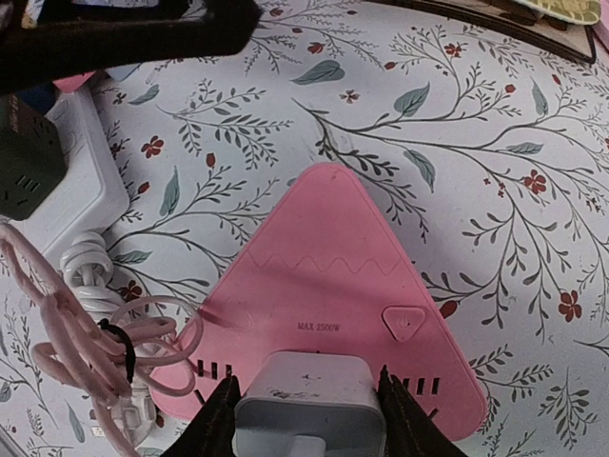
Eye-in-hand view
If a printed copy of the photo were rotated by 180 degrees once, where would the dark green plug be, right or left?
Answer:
right
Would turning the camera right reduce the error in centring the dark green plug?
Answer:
no
